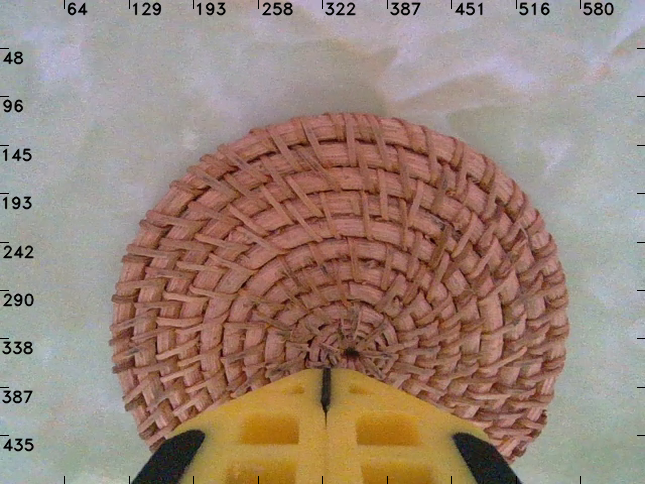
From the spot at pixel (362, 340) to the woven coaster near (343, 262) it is 0.7 inches.
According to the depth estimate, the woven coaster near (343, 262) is 3.4 inches from the camera.
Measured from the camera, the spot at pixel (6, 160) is 3.3 inches away.
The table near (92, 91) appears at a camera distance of 3.2 inches.
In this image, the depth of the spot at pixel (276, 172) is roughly 3.1 inches.
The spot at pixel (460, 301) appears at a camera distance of 3.4 inches.
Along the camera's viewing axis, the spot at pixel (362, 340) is 3.5 inches out.
